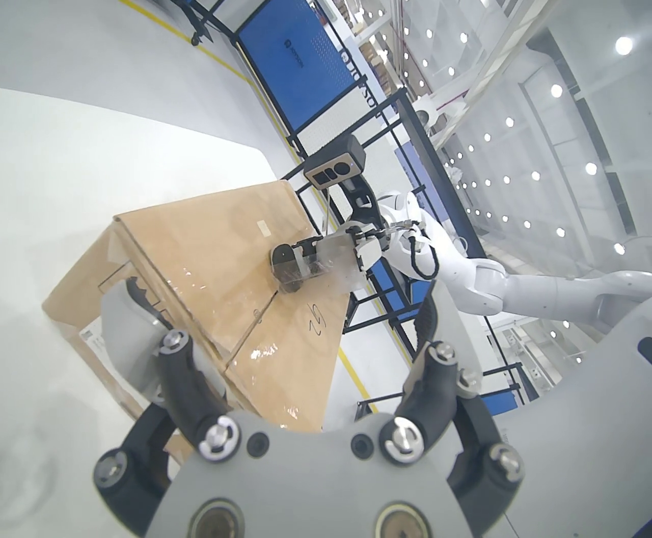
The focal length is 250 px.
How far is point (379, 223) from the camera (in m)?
0.33
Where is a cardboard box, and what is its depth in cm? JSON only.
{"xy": [197, 254], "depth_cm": 18.4}
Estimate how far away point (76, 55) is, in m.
1.00
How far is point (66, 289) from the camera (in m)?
0.18
